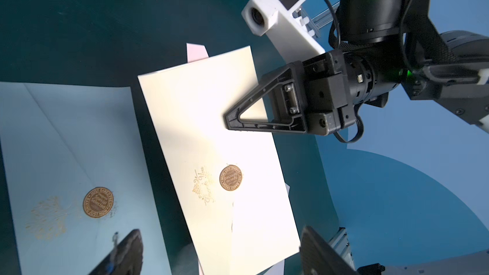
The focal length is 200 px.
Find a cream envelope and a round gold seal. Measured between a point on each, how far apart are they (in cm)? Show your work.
Cream envelope: pixel (240, 223), depth ≈ 19.4 cm
Round gold seal: pixel (96, 203), depth ≈ 18.2 cm
Difference in the image plane ≈ 13.6 cm
Depth difference = 19.4 - 18.2 = 1.2 cm
Total distance = sqrt(difference in the image plane^2 + depth difference^2) = sqrt(13.6^2 + 1.2^2) = 13.7 cm
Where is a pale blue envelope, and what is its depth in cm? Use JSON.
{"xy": [71, 146], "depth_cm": 17.9}
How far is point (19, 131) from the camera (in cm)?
15.6
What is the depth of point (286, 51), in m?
0.21
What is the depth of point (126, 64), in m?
0.24
